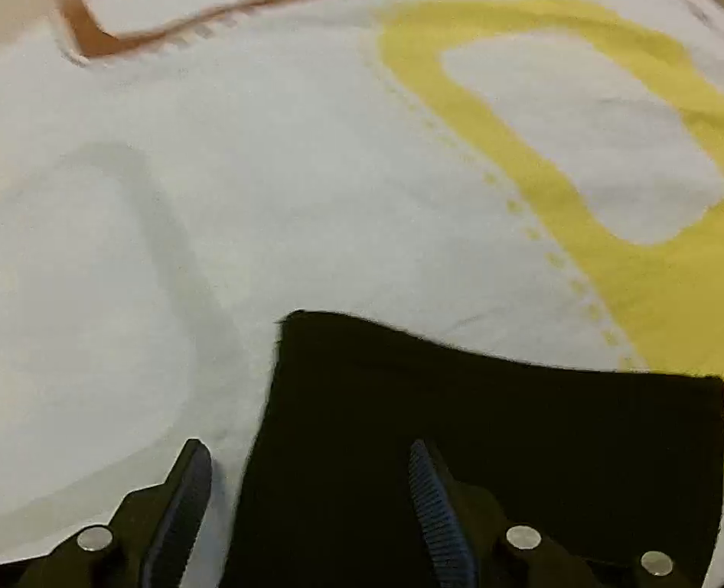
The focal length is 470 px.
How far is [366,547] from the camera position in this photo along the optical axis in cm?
11.3

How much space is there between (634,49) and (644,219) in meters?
0.15

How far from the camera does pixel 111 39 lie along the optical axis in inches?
8.81

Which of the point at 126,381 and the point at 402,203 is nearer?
the point at 126,381

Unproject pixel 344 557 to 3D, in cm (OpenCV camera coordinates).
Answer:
(-0.3, 7.0, 11.2)

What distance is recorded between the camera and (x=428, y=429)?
0.13 metres

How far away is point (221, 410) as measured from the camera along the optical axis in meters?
0.13

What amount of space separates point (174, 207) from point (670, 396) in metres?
0.19

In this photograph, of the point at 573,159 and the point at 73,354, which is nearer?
the point at 73,354

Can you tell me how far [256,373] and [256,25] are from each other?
190 mm

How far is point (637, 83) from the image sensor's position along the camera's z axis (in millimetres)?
214

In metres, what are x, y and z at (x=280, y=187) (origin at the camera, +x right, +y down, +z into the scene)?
(-0.029, -0.039, 0.168)

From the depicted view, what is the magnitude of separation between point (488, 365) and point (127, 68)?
0.739 feet

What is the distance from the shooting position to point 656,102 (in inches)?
8.17

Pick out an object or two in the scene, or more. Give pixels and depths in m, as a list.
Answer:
- black pants (478, 462): 0.125 m

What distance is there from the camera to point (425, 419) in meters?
0.13

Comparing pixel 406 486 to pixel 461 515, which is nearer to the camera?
pixel 461 515

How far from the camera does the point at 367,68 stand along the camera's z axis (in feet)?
0.66
